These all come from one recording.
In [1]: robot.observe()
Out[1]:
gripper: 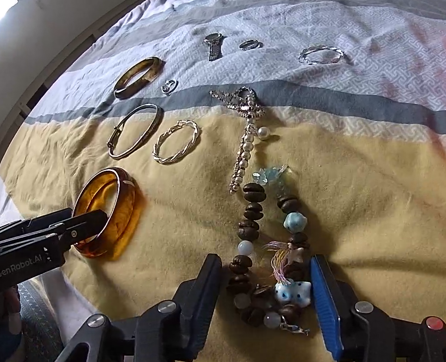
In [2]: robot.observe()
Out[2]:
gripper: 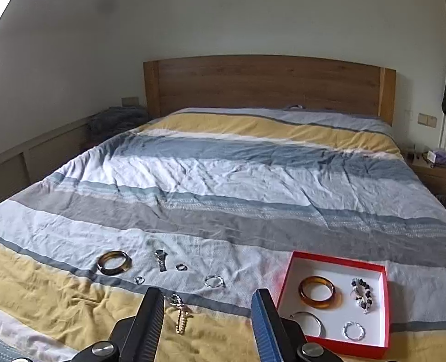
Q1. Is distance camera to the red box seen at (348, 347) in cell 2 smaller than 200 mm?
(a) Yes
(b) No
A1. b

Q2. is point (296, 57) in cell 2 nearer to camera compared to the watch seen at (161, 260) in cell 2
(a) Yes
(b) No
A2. b

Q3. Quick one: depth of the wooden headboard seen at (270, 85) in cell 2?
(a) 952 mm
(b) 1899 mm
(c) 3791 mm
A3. b

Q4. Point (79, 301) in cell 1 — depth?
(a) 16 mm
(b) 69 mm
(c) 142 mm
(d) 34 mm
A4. c

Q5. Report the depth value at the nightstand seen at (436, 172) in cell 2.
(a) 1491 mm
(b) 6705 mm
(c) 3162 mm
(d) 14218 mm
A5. a

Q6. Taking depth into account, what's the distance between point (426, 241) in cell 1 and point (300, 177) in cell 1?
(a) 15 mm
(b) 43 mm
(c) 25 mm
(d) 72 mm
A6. d

